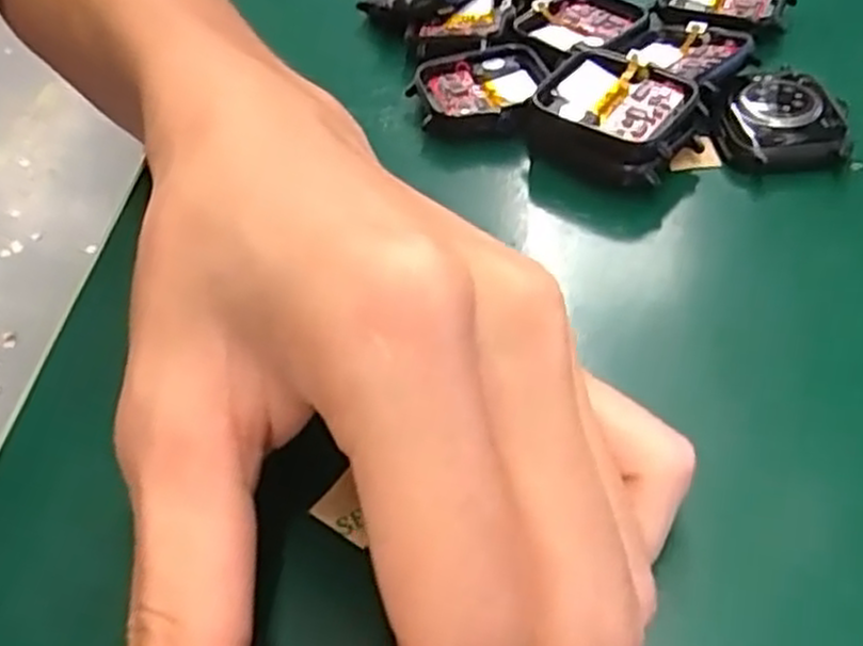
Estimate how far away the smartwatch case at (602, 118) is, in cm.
24.7
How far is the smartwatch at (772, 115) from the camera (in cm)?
25.3
